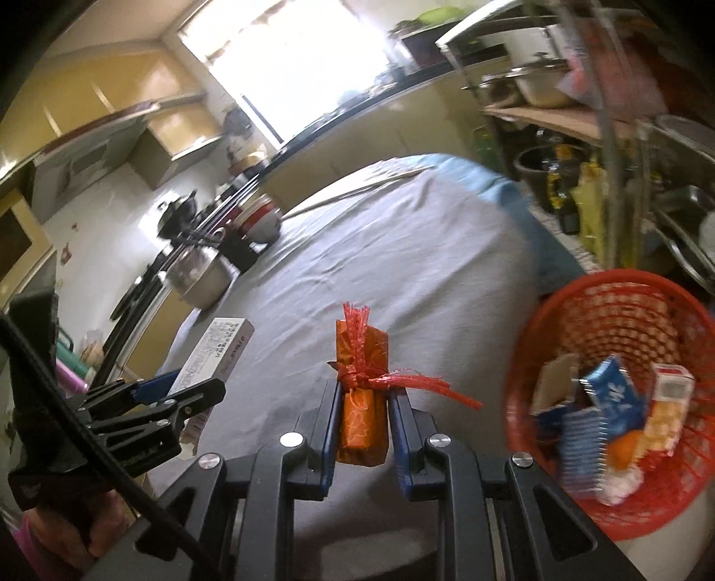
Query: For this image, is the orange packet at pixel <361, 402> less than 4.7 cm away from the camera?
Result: No
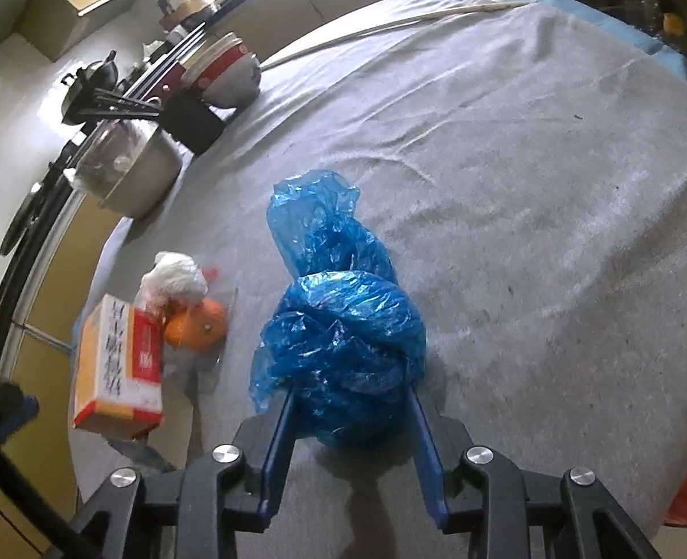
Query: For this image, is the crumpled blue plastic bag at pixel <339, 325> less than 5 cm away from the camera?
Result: No
